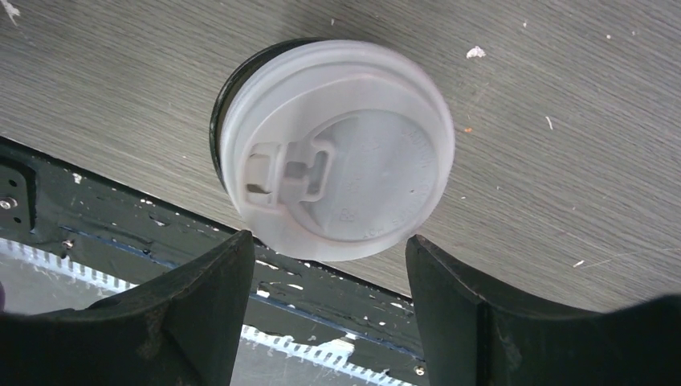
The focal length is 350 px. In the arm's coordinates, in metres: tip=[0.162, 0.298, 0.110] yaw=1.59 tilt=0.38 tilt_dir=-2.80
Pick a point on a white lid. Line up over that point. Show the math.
White lid: pixel (336, 138)
Spot straight below the gripper: (329, 239)
Gap right in the picture ~ 0.004 m
Gap up in the picture ~ 0.049 m
Picture right, in the arm's axes = (cos(yaw), sin(yaw)) = (cos(1.59), sin(1.59)) = (-0.019, 1.000)
Picture up, in the arm's axes = (-sin(yaw), cos(yaw)) = (-1.000, -0.019)
Move = gap right * picture right + gap up * picture up = 0.004 * (-0.019, 1.000) + 0.049 * (-1.000, -0.019) = (-0.049, 0.003) m
Target = tip + move = (0.162, 0.298) + (-0.049, 0.003) = (0.113, 0.301) m
Length of the move = sqrt((-0.049)**2 + 0.003**2) = 0.049 m
Lined up before moving (within 0.02 m)? 0.049 >= 0.02, so no
